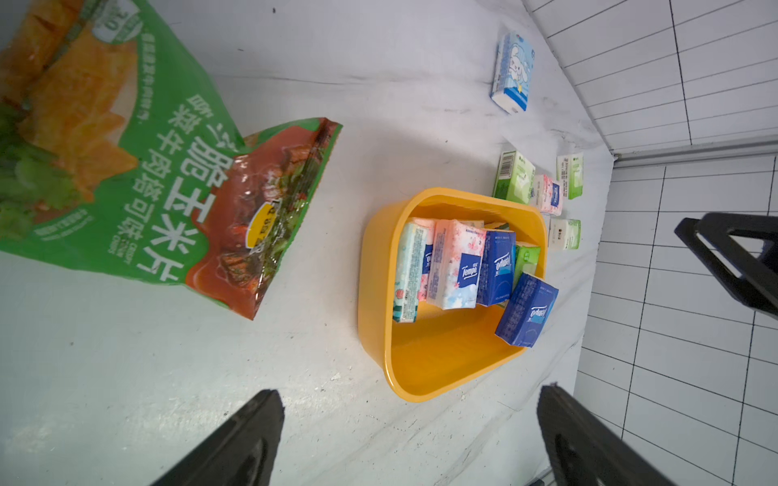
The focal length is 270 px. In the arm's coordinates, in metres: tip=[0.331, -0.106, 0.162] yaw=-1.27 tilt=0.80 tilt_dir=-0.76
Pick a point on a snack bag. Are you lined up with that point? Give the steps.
Snack bag: at (139, 191)
Going straight down, the gripper lands at: (273, 300)
Error right in the picture: about -0.065 m
Error up in the picture: about 0.070 m
Picture right, in the arm's axes = (cos(yaw), sin(yaw)) = (cos(-1.27), sin(-1.27)) = (0.296, -0.955)
Picture up, in the arm's axes = (-sin(yaw), cos(yaw)) = (0.955, 0.296)
Move = error right * picture right + error up * picture up = -0.065 * (0.296, -0.955) + 0.070 * (0.955, 0.296) = (0.048, 0.083) m
Target = tip + move = (0.331, -0.106) + (0.048, 0.083) = (0.379, -0.023) m
Length of the move = sqrt(0.048^2 + 0.083^2) = 0.096 m
Lined up (within 0.02 m)? 0.096 >= 0.02, so no
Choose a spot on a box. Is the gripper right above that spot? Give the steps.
Box: at (531, 304)
Going straight down, the gripper lands at: (273, 300)
Error right in the picture: about 0.229 m
Error up in the picture: about -0.031 m
Picture right, in the arm's axes = (cos(yaw), sin(yaw)) = (cos(-1.27), sin(-1.27)) = (0.296, -0.955)
Picture up, in the arm's axes = (-sin(yaw), cos(yaw)) = (0.955, 0.296)
Move = error right * picture right + error up * picture up = 0.229 * (0.296, -0.955) + (-0.031) * (0.955, 0.296) = (0.038, -0.228) m
Target = tip + move = (0.331, -0.106) + (0.038, -0.228) = (0.369, -0.334) m
Length of the move = sqrt(0.038^2 + (-0.228)^2) = 0.231 m
Lined up (within 0.02 m)? 0.231 >= 0.02, so no
